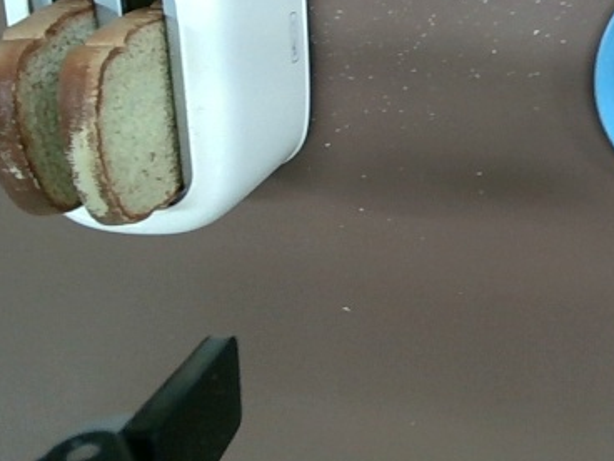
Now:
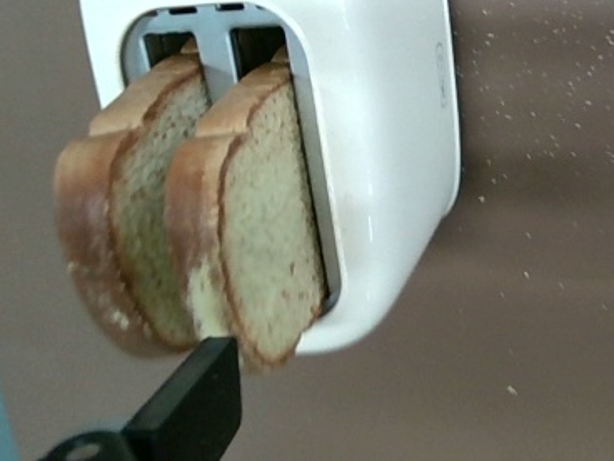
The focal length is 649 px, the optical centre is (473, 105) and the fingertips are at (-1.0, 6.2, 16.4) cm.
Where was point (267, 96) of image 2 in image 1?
[143, 26]
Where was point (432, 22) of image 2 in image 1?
out of view
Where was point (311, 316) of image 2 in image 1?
[166, 198]
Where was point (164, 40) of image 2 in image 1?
out of view
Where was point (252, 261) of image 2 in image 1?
[120, 139]
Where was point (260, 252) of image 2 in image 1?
[126, 135]
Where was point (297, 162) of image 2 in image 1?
[164, 81]
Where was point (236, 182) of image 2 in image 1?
[112, 79]
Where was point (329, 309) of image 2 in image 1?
[181, 198]
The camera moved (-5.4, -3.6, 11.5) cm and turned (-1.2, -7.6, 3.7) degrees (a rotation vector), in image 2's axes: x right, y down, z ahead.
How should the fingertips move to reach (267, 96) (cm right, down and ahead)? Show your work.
In image 1: (143, 26)
Lens distortion: small
Corrected for the turn = (143, 26) rotated by (1.2, 7.6, -3.7) degrees = (240, 35)
Shift in y = 35 - 96 = -61 px
Pixels from centre = 35 - 105 = -70 px
Depth = (focal length * move down - pixels from centre * move ahead) / shift = (649 * (-3.6) - (-70) * 11.5) / (-61) = (-2336.4 - (-805)) / (-61) = -1531.4 / (-61) = 25.1 cm
Right of the camera = (x - centre x) * depth / focal length = (267 - 473) * 25.1 / 649 = -8.0 cm
Down from the camera = (y - centre y) * depth / focal length = (96 - 105) * 25.1 / 649 = -0.3 cm
Offset = (right, down, depth) - fingertips = (-8.0, -0.3, 25.1) - (-1.0, 6.2, 16.4) = (-7.0, -6.5, 8.7) cm
Between the fingers? no
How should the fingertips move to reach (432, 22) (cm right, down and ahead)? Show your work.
In image 1: out of view, so can't triangulate
Depth by eye ~ 36.6 cm
Right of the camera = (x - centre x) * depth / focal length = (432 - 473) * 36.6 / 649 = -2.3 cm
Down from the camera = (y - centre y) * depth / focal length = (22 - 105) * 36.6 / 649 = -4.7 cm
Offset = (right, down, depth) - fingertips = (-2.3, -4.7, 36.6) - (-1.0, 6.2, 16.4) = (-1.3, -10.9, 20.2) cm
Between the fingers? no
